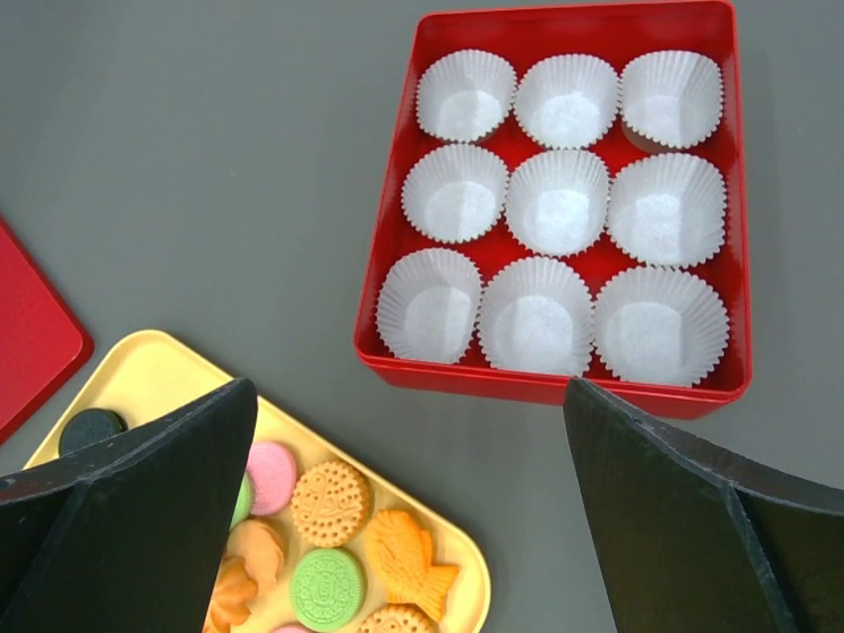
Question: If a grasp were aimed at the exact centre of this view, on which side of the tray @ <150, 375> would the gripper close, left or right?
Answer: right

Question: If this photo were flipped horizontally, which side would the red box @ <616, 33> be on, right or left?
Answer: left

Question: On which side of the orange cookie @ <330, 501>, right or left as the camera sees it, should a brace go so it doesn't tip when the gripper pushes it sideways?
Answer: left

